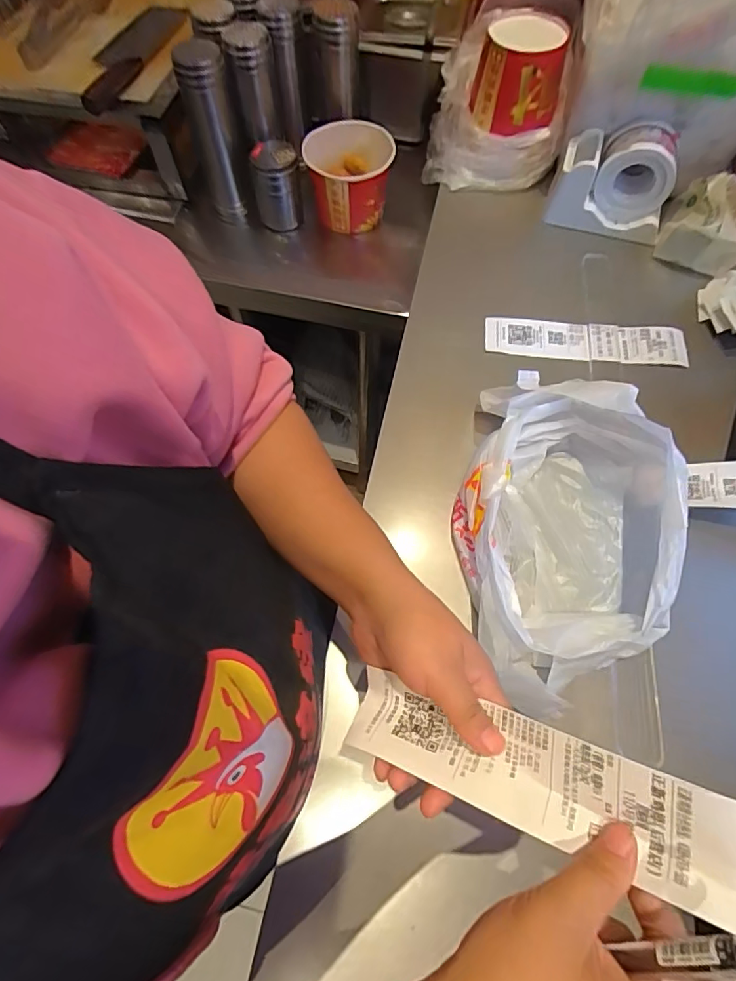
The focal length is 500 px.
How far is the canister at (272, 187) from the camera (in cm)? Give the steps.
Edges: (272, 139), (280, 234)
Real size ~ 14.3 cm
Size in the image = sqrt((280 - 272)**2 + (234 - 139)**2) = 95 px
Distance = focal length * real size / size in the image = 500 * 14.3 / 95 = 75.3 cm
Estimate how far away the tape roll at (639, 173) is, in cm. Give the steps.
Edges: (635, 123), (635, 221)
Real size ~ 12.6 cm
Size in the image = 221 - 123 = 98 px
Distance = focal length * real size / size in the image = 500 * 12.6 / 98 = 64.3 cm
